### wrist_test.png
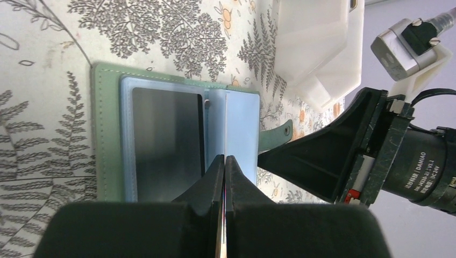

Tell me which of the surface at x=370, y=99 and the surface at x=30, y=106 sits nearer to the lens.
the surface at x=30, y=106
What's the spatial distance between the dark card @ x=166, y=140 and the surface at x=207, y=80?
0.061 m
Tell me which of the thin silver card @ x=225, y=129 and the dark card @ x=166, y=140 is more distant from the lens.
the thin silver card
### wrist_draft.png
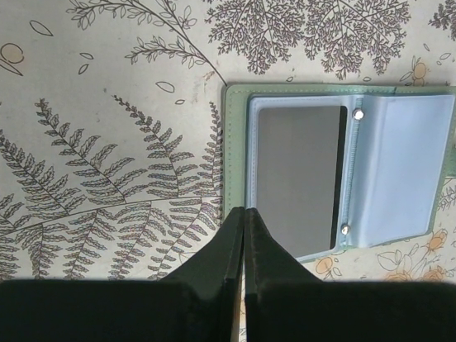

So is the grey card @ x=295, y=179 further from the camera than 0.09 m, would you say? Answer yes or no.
yes
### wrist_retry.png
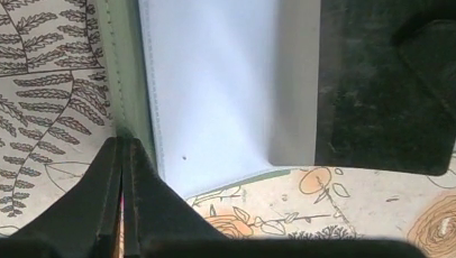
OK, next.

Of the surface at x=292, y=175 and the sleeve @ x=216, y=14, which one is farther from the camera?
the surface at x=292, y=175
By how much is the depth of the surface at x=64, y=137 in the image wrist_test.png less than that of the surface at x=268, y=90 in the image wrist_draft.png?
0.071 m
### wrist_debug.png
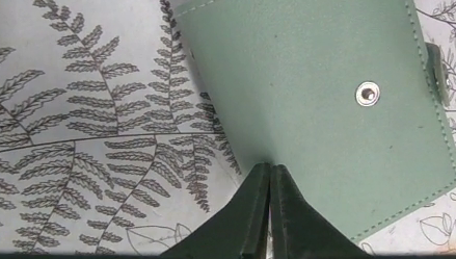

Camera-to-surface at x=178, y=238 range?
0.161 m
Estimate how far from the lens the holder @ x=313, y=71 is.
0.148 m
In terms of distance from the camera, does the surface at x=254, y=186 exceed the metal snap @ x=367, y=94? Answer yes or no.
no
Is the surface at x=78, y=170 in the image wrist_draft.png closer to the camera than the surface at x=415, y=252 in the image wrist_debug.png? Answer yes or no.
yes
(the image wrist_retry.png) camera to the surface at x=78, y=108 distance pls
0.137 m
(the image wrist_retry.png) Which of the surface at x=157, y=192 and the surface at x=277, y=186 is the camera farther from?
the surface at x=277, y=186
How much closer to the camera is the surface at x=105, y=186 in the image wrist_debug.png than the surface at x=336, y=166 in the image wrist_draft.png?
0.045 m
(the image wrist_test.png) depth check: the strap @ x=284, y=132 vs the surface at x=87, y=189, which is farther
the strap @ x=284, y=132
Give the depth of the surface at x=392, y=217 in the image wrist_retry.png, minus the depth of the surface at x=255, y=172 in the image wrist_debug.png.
0.079 m
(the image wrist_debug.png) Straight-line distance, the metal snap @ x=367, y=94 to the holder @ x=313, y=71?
0.022 m
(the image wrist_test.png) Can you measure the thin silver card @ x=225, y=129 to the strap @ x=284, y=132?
0.118 m
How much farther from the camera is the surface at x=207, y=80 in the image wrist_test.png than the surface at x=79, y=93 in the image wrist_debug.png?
0.037 m
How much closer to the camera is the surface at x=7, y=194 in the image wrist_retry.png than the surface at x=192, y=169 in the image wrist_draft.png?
0.033 m
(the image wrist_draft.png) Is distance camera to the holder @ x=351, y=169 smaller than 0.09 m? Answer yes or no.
no
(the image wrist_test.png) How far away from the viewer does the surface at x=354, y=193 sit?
0.178 m
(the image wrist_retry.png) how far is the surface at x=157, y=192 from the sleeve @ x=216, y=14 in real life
0.060 m
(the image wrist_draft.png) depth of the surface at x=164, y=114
0.163 m
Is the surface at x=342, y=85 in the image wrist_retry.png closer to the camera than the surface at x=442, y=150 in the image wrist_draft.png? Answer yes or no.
yes
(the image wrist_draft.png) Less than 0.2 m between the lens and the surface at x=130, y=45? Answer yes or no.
yes
